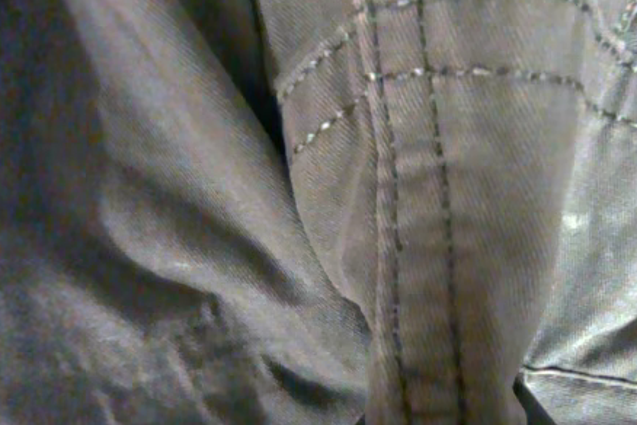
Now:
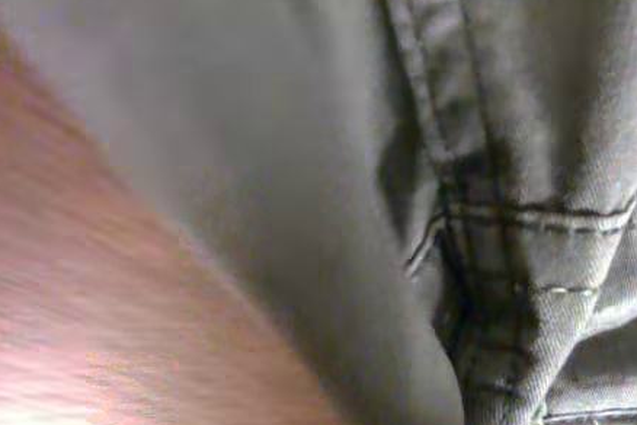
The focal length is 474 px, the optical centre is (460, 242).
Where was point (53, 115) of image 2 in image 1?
out of view
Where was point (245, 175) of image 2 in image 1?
out of view
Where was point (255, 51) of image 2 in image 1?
out of view
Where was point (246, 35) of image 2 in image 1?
out of view
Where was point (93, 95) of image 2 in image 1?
out of view
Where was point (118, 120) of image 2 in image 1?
out of view
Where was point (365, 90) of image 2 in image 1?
out of view
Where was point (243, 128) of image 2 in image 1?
out of view
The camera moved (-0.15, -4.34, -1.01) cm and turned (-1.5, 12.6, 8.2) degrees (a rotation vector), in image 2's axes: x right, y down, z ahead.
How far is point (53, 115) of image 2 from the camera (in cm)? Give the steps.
Match in image 1: out of view, so can't triangulate
Estimated depth ≈ 8.4 cm
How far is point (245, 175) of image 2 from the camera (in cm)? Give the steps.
Match in image 1: out of view, so can't triangulate
Estimated depth ≈ 9.1 cm
